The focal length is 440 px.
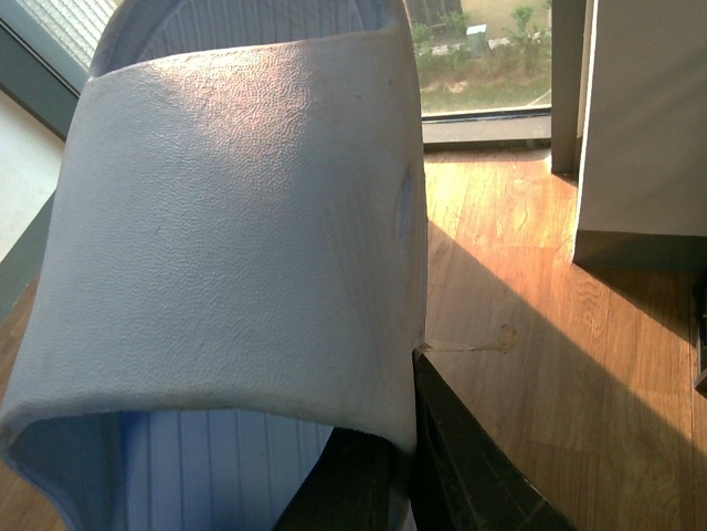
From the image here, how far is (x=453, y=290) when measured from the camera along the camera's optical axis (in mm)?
818

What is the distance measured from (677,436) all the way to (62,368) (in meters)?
0.719

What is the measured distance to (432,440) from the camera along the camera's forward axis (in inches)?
2.73

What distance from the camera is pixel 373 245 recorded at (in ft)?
0.251

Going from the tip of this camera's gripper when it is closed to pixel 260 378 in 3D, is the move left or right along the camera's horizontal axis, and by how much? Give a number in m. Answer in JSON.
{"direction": "left", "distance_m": 0.022}

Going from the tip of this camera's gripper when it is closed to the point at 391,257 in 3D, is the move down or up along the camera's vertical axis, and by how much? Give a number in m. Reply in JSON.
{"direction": "up", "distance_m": 0.024}

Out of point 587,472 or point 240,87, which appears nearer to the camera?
point 240,87

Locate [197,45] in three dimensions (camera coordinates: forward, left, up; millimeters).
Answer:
(109, 39, 56)

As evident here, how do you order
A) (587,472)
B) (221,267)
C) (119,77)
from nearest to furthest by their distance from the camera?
1. (221,267)
2. (119,77)
3. (587,472)

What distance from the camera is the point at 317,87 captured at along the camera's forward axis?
82 millimetres

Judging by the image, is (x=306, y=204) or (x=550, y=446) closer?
(x=306, y=204)

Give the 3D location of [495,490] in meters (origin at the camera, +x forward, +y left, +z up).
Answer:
(0.061, -0.020, -0.031)

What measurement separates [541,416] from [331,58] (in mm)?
671

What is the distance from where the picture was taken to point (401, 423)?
7.1 centimetres

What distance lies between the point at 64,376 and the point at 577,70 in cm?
81.6

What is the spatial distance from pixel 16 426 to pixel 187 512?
61 millimetres

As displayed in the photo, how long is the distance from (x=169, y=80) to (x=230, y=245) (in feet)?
0.131

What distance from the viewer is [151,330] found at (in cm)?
6.5

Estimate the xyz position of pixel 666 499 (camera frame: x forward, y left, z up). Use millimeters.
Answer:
(543, -390, -283)

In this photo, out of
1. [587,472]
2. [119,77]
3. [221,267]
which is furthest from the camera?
[587,472]

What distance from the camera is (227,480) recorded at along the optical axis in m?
0.119

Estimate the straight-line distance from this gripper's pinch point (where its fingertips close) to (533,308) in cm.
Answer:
70.4

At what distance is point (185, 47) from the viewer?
10.9 centimetres

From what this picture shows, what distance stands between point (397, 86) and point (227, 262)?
53 millimetres

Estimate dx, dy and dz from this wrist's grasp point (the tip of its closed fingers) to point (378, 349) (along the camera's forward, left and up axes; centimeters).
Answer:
(-2.9, 0.5, 0.9)

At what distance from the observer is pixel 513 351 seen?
2.341 ft

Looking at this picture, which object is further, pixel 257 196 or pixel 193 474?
pixel 193 474
